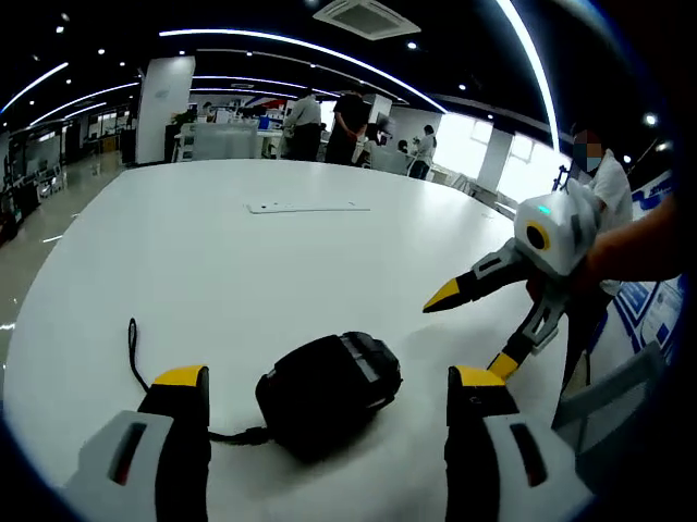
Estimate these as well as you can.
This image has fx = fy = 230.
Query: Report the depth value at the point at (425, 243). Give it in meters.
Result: 0.48 m
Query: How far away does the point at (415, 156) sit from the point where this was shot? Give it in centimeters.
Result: 371 cm
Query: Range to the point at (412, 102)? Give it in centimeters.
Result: 529 cm
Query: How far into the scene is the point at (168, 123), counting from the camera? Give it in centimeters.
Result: 312 cm
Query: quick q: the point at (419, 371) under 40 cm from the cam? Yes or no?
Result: Yes
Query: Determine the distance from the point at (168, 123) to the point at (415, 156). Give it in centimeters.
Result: 513 cm
